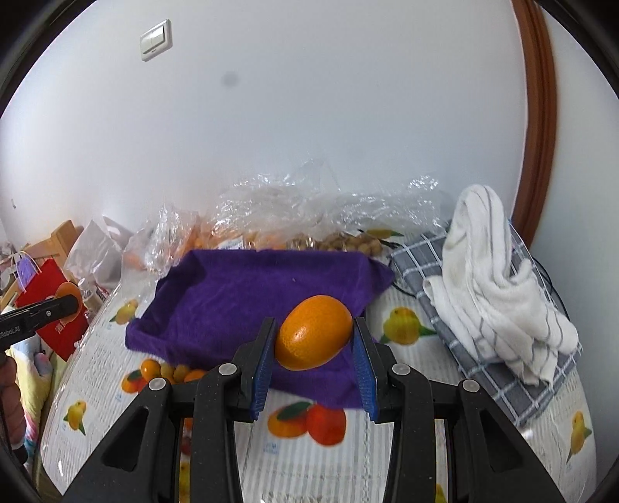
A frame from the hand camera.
Which of these two is further from the camera: pixel (461, 106), the oval orange at (314, 337)?
Pixel (461, 106).
What is the direct line distance between pixel (347, 355) and the oval orange at (314, 337) in cm? A rough figure will do.
18cm.
Quick one: depth of pixel (361, 336) in cm? A rough figure will do.
10cm.
How far away does pixel (169, 353) sit from the point where this was shot in cm? A rough figure will do.
26cm.
